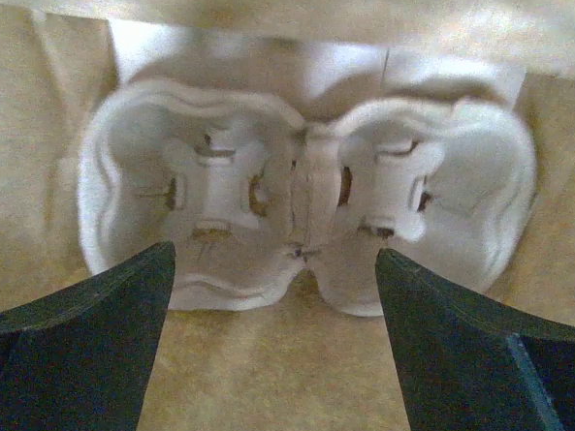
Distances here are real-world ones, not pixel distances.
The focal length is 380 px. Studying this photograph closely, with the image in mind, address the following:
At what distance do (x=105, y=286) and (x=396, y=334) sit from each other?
0.092 metres

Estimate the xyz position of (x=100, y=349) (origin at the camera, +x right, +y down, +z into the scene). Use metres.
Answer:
(-0.045, 0.032, 0.091)

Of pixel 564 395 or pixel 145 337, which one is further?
pixel 145 337

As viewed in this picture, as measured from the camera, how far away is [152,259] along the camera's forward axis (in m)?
0.128

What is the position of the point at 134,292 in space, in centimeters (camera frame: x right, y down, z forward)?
(-4.5, 2.3, 11.1)

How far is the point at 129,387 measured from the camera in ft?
0.357

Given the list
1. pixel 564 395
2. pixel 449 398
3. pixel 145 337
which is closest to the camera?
pixel 564 395

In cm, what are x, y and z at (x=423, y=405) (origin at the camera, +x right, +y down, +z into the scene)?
(3.7, 5.2, 10.5)

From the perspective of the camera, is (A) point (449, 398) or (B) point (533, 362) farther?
(A) point (449, 398)

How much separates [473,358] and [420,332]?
2.9 cm

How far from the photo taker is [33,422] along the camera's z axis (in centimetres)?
7.0

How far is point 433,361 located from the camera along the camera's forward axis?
9.7cm

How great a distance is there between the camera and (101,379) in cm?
9.1

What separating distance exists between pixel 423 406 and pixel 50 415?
0.091m

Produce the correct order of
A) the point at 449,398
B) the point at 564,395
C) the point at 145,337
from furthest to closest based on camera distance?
the point at 145,337 → the point at 449,398 → the point at 564,395

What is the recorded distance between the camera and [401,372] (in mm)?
122

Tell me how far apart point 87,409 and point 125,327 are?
0.078 ft

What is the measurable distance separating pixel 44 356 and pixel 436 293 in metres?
0.088

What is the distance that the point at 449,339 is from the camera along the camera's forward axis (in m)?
0.088

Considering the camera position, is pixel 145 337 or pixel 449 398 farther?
pixel 145 337

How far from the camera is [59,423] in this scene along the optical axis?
7.7cm

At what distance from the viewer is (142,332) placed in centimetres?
11.7

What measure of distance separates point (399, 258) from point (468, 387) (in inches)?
2.17
